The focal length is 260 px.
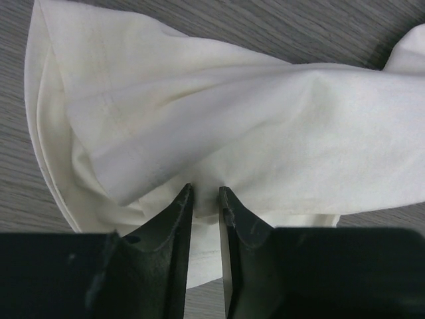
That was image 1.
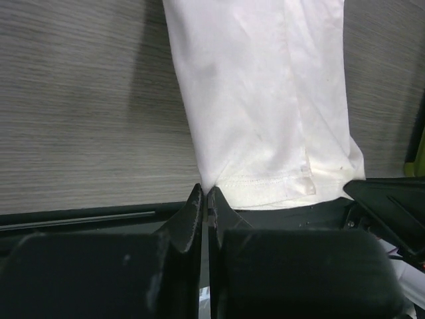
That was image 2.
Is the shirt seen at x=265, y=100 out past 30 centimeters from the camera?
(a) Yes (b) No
b
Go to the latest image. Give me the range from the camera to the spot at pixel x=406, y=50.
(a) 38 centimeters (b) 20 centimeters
a
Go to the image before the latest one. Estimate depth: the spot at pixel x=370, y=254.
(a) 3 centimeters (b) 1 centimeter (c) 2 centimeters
a
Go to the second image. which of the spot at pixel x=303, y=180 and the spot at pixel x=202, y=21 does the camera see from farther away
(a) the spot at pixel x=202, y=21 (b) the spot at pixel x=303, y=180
b
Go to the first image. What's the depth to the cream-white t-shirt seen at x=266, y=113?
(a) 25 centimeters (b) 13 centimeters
b
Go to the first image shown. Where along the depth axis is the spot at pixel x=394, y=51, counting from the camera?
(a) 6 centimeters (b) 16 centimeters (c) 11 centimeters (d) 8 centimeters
b
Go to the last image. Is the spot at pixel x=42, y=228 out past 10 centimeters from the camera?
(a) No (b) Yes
b
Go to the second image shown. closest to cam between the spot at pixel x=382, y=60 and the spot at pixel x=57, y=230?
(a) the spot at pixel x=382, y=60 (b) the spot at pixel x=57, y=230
b
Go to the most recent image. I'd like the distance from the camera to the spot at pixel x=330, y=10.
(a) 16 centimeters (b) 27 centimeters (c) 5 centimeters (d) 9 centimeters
b
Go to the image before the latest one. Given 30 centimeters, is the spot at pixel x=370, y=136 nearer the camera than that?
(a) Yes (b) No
a
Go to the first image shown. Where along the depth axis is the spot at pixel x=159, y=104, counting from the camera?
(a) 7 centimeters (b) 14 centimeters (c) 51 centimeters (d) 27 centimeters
b
